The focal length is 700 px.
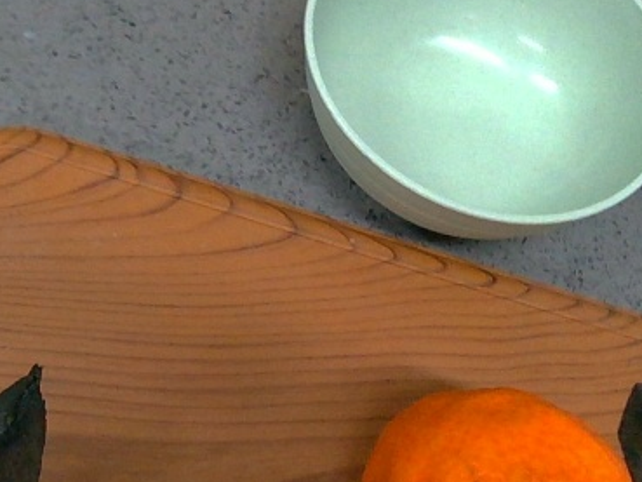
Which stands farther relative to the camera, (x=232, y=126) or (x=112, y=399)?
(x=232, y=126)

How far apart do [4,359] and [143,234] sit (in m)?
0.06

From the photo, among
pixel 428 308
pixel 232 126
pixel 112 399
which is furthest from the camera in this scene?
pixel 232 126

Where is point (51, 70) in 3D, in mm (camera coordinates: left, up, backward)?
(112, 70, -282)

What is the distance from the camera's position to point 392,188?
0.761 ft

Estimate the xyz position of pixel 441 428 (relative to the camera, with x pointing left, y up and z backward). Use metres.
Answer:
(-0.030, -0.048, -0.176)

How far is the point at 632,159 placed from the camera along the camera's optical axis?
0.841 ft

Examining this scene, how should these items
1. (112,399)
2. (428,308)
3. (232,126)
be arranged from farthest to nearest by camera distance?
(232,126)
(428,308)
(112,399)

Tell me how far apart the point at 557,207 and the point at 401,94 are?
80 millimetres

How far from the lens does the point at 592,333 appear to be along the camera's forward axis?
0.865 ft

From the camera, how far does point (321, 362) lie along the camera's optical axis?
9.42 inches

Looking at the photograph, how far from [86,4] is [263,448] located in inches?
8.10

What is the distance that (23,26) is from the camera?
29.0cm

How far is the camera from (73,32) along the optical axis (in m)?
0.29

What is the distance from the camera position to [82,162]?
254 millimetres

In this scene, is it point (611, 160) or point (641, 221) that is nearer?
point (611, 160)

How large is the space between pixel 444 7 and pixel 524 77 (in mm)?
45

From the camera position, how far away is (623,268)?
29.5 cm

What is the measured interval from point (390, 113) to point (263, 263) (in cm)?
9.0

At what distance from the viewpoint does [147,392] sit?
22.3 cm

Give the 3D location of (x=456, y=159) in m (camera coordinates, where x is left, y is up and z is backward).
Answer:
(-0.055, 0.033, -0.295)

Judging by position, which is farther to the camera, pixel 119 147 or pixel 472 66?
pixel 472 66

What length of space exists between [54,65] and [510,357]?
214 mm
